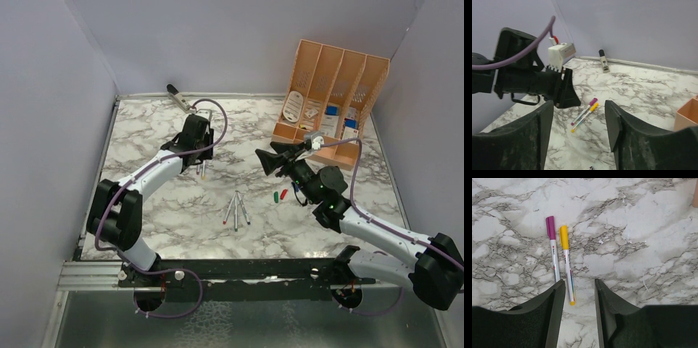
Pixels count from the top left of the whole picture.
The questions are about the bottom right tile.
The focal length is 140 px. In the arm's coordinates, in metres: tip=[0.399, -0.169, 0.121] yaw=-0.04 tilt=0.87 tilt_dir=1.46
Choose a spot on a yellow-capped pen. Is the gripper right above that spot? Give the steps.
Yellow-capped pen: pixel (567, 263)
Where the gripper would land: (577, 274)
Offset right in the image ≈ -0.018 m
Offset up in the image ≈ 0.021 m
Image right, in the arm's axes = (cos(yaw), sin(yaw)) = (cos(-0.04), sin(-0.04)) = (0.999, -0.040)
Image up, in the arm's axes = (-sin(yaw), cos(yaw)) = (0.040, 0.999)
Move = offset right × image right + offset up × image up = -0.018 × (0.999, -0.040) + 0.021 × (0.040, 0.999) = (-0.017, 0.022) m
Goal = tip + move = (0.399, -0.169) + (-0.017, 0.022) = (0.382, -0.147) m
Length of the move = √((-0.017)² + 0.022²) = 0.028 m
Lined up (within 0.02 m)? 0.028 ≥ 0.02, so no
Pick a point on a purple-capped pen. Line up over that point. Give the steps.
Purple-capped pen: pixel (552, 249)
Where the gripper would land: (577, 274)
Offset right in the image ≈ -0.042 m
Offset up in the image ≈ 0.045 m
Image right, in the arm's axes = (cos(yaw), sin(yaw)) = (cos(-0.04), sin(-0.04)) = (0.999, -0.040)
Image up, in the arm's axes = (-sin(yaw), cos(yaw)) = (0.040, 0.999)
Move = offset right × image right + offset up × image up = -0.042 × (0.999, -0.040) + 0.045 × (0.040, 0.999) = (-0.040, 0.047) m
Goal = tip + move = (0.399, -0.169) + (-0.040, 0.047) = (0.359, -0.122) m
Length of the move = √((-0.040)² + 0.047²) = 0.062 m
Lined up before moving (within 0.02 m)? 0.062 ≥ 0.02, so no
